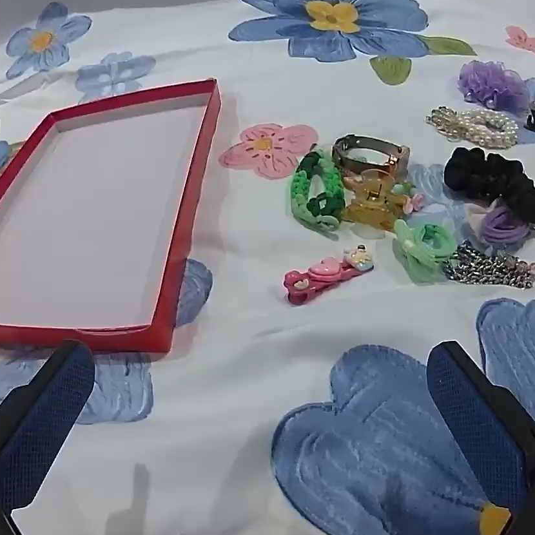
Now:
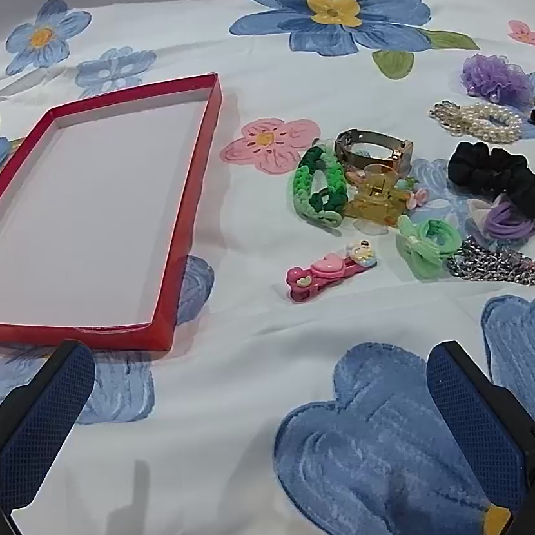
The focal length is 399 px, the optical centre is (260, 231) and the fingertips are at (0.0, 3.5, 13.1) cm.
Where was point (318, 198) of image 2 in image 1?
[315, 203]
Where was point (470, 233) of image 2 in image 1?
[466, 237]
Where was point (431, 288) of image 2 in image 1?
[427, 291]
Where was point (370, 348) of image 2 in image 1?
[367, 350]
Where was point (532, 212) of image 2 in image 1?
[528, 216]
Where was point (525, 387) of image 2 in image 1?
[521, 388]
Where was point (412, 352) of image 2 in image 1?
[408, 355]
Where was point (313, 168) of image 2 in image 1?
[311, 173]
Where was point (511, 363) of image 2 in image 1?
[506, 366]
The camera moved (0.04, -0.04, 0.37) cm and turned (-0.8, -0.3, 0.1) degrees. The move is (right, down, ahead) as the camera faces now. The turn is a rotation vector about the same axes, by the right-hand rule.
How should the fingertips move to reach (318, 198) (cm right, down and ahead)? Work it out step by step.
In image 1: (315, 203)
Lens distortion: small
With the camera's turn undone = (315, 203) rotated by (0.8, 0.3, -0.1) degrees = (317, 197)
Parallax in x = 317 - 318 = -1 px, too small to triangulate
Depth by eye ≈ 26.3 cm
Right of the camera = (x - centre x) · depth / focal length = (318 - 260) · 26.3 / 399 = 3.8 cm
Down from the camera = (y - centre y) · depth / focal length = (198 - 231) · 26.3 / 399 = -2.2 cm
From the fingertips = (right, down, depth) - fingertips = (3.8, -2.2, 26.3) - (0.0, 3.5, 13.1) = (3.8, -5.7, 13.2) cm
If I closed now, would that point be between the fingertips? no
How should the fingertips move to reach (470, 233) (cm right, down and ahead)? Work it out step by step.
In image 1: (466, 237)
Lens distortion: too large to triangulate
Depth by eye ≈ 24.1 cm
Right of the camera ≈ 14.1 cm
Down from the camera ≈ 0.1 cm
From the fingertips = (right, down, depth) - fingertips = (14.1, 0.1, 24.1) - (0.0, 3.5, 13.1) = (14.1, -3.4, 11.0) cm
If I closed now, would that point be between the fingertips? no
